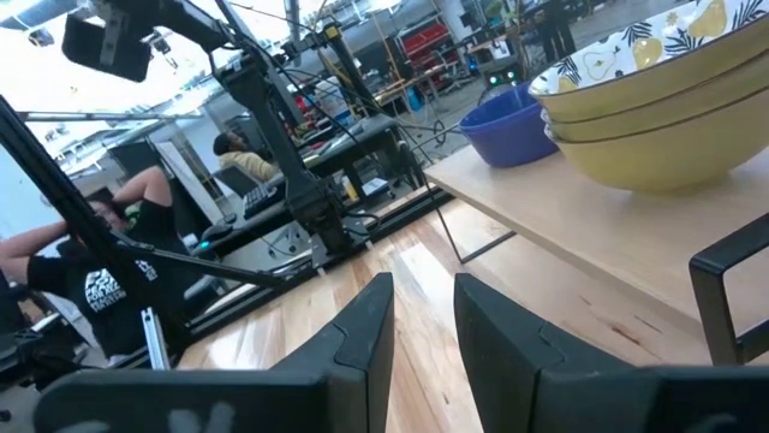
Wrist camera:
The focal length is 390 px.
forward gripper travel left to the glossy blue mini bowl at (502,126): 26cm.
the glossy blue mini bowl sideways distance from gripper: Right 9cm.
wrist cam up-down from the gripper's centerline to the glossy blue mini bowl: Up 1cm.
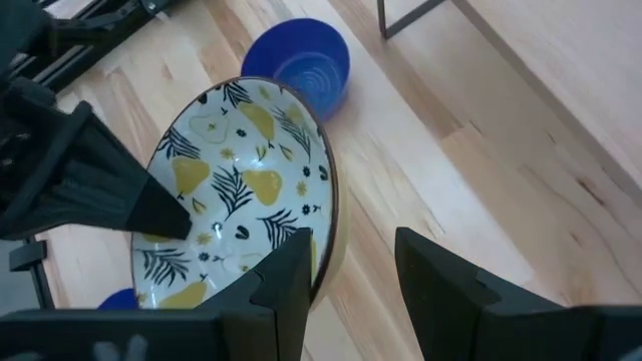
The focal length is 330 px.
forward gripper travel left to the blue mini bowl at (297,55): 32cm.
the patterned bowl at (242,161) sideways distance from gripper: Left 5cm.
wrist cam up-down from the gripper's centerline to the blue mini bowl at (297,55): Up 6cm.
